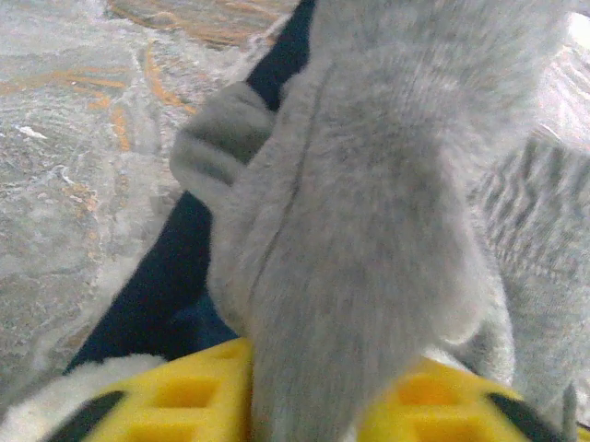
From the look of it, the spot at x=7, y=292 is 17.4cm from the camera.
Between the spot at x=294, y=15 and the spot at x=430, y=228, the nearer to the camera turns out to be the spot at x=430, y=228.
The spot at x=346, y=405 appears at a camera distance of 5.8cm.
The camera's distance to the spot at x=409, y=61 comes out to 9.2cm.
